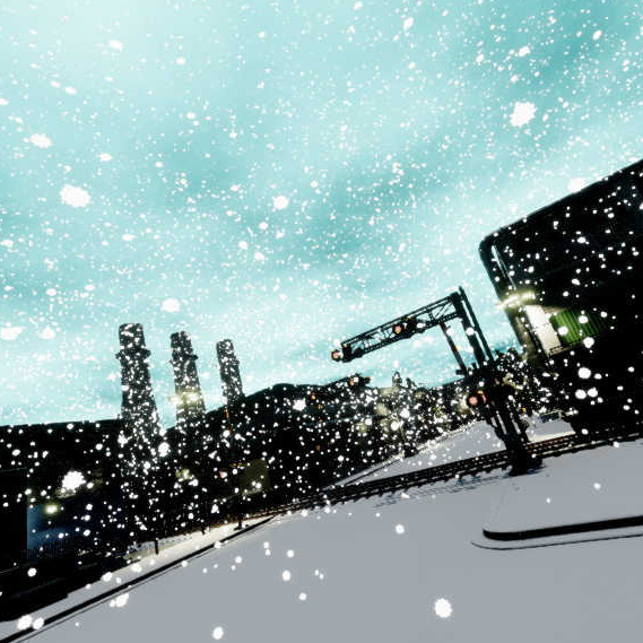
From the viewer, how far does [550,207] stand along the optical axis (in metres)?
28.0

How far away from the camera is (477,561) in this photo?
8.35 m

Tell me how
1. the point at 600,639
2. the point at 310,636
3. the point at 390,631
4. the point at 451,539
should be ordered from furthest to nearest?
the point at 451,539, the point at 310,636, the point at 390,631, the point at 600,639

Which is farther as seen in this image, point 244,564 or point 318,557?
point 244,564

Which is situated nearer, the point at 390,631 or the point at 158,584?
the point at 390,631

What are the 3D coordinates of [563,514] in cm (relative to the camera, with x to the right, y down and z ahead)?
(615, 495, 908)

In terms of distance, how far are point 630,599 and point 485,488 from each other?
11.3 metres

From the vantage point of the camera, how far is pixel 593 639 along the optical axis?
4765mm

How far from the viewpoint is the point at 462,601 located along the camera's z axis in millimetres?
6672

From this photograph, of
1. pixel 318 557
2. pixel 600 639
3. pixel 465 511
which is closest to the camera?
pixel 600 639

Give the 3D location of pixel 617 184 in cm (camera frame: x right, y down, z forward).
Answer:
(2033, -927, 2534)

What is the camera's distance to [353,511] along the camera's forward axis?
19.3 meters

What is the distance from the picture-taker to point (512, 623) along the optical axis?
5.59 meters

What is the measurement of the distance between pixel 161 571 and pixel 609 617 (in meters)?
18.4

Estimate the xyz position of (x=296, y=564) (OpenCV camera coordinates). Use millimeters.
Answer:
(-860, 8418, 12166)

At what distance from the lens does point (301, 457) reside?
35.5 meters

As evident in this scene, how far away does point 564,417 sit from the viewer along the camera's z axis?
20468mm

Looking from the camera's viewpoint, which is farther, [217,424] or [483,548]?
[217,424]

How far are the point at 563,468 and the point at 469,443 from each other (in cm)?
3110

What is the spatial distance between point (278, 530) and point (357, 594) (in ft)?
42.8

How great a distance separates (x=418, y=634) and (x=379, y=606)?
162cm

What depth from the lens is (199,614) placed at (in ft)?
32.4

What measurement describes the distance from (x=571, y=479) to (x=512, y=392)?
198 inches
